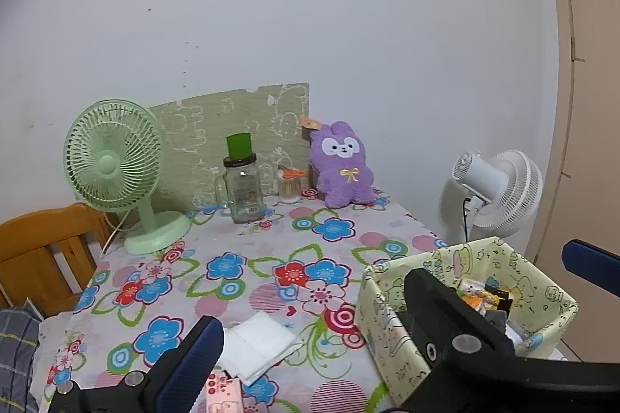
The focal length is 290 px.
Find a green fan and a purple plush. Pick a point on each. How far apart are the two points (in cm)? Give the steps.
Green fan: at (113, 142), depth ≈ 34.5 cm
Purple plush: at (337, 151), depth ≈ 63.2 cm
Difference in the image plane ≈ 37.4 cm
Depth difference = 63.2 - 34.5 = 28.7 cm
Distance = √(difference in the image plane² + depth difference²) = √(37.4² + 28.7²) = 47.1 cm
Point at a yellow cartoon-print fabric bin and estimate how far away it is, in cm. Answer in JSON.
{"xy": [543, 309], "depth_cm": 25.8}
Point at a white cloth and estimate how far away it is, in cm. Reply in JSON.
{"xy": [257, 343], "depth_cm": 29.3}
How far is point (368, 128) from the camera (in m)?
0.732
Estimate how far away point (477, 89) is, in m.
0.767
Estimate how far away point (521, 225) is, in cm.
68.5
